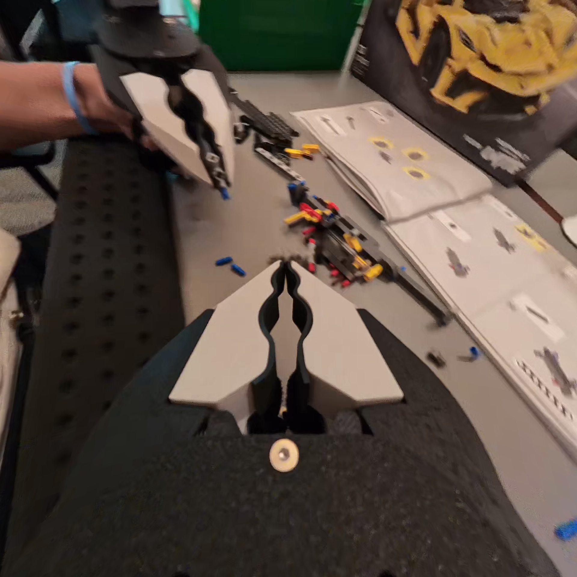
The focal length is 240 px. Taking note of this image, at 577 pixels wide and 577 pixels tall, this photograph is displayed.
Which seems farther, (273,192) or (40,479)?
(273,192)

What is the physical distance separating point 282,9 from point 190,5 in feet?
0.593

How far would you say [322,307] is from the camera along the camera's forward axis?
0.316 ft

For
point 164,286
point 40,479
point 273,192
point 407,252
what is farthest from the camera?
point 273,192

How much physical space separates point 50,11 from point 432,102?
47.27 inches

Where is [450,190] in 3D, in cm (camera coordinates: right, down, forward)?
(21.9, -13.3, 32.8)

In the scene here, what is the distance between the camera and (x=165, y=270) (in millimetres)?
214

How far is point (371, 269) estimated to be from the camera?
25.0 cm

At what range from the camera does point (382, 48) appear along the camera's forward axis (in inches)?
16.67

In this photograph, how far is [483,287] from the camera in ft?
0.863

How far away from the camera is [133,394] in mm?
65

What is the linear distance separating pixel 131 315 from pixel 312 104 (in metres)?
0.437

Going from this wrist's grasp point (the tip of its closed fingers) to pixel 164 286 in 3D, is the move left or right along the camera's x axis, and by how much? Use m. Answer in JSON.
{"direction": "left", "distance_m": 0.105}

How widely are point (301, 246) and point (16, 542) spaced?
276 mm

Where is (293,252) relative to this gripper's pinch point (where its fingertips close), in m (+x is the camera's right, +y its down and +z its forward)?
(0.005, -0.021, 0.089)

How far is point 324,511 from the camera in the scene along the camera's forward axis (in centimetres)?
4.2

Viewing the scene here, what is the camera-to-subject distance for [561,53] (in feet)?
0.901

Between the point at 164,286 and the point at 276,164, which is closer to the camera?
the point at 164,286

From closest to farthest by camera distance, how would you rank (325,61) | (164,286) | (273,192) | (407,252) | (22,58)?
(164,286) → (407,252) → (273,192) → (325,61) → (22,58)

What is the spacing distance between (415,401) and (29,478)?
21.0cm

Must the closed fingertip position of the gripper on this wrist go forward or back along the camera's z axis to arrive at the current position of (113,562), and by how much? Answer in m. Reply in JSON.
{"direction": "back", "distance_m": 0.115}

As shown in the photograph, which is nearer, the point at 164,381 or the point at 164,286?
the point at 164,381

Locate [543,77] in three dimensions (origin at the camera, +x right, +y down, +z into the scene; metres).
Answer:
(0.308, -0.254, 0.292)

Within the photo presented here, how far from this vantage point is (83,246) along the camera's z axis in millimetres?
212

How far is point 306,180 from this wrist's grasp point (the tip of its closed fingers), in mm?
214

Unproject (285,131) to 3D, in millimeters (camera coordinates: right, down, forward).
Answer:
(-5, -230, 355)

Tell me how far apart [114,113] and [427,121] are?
457 mm
